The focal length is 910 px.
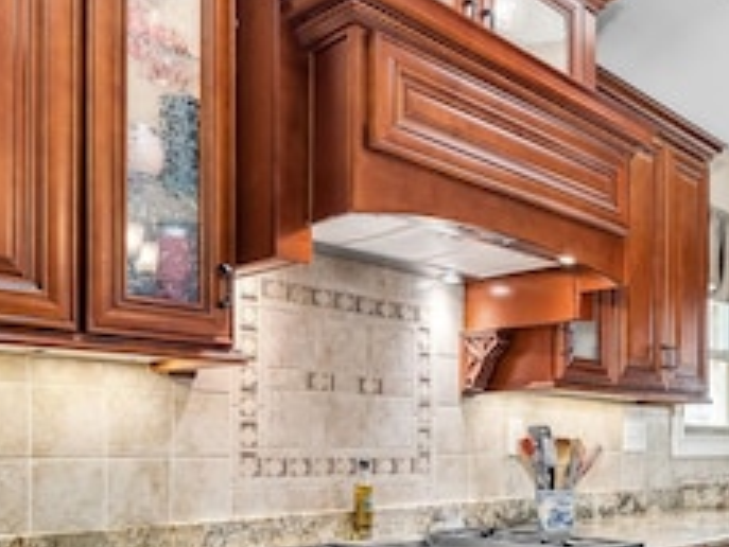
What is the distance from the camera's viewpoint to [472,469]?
2.80 m

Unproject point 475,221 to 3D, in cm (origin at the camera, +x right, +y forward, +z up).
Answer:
(26, 209, 11)

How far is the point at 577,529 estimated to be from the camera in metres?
2.82

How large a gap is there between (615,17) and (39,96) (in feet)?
6.87

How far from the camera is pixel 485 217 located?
2.11 metres

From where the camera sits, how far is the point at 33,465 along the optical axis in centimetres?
188

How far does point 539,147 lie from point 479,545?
1056 millimetres

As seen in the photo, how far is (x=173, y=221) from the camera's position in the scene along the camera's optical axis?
188cm

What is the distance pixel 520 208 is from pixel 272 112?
0.62 m

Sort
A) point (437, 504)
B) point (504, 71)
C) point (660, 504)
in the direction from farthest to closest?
1. point (660, 504)
2. point (437, 504)
3. point (504, 71)

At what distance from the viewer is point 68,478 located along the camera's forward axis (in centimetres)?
192

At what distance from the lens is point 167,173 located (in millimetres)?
1890

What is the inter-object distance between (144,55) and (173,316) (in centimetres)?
49

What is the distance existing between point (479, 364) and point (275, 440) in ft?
2.53

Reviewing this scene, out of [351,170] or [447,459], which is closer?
[351,170]

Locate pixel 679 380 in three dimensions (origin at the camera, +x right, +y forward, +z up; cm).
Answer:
(111, 308, -37)

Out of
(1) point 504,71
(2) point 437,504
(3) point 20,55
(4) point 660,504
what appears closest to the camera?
(3) point 20,55

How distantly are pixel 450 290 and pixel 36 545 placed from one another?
4.65 ft

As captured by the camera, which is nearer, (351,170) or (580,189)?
(351,170)

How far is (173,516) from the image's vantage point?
206 centimetres

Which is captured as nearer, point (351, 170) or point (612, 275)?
point (351, 170)

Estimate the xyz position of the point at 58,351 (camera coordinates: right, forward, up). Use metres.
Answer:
(-0.56, 1.78, -0.16)

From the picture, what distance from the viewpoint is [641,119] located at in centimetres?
304
